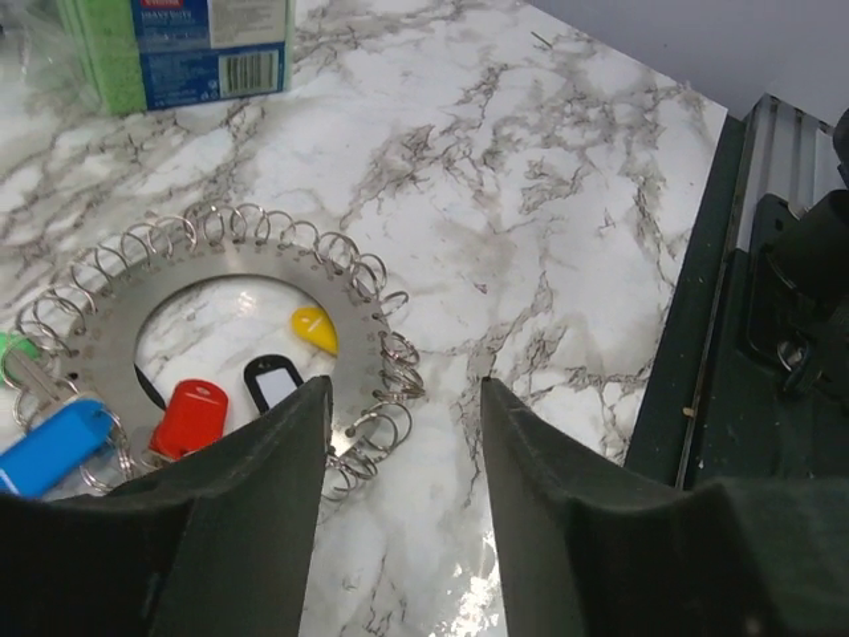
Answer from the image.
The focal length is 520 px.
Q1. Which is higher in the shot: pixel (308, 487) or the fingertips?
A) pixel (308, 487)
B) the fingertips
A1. B)

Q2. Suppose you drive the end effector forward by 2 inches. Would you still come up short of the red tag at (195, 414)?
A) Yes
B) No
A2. B)

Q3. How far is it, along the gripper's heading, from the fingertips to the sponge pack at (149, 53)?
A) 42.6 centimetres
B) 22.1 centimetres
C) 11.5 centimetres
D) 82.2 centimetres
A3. B)

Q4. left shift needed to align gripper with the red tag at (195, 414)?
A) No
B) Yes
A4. B)

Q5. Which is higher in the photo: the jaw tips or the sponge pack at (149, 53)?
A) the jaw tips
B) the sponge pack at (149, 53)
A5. B)

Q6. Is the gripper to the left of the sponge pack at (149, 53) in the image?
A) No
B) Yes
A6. A)

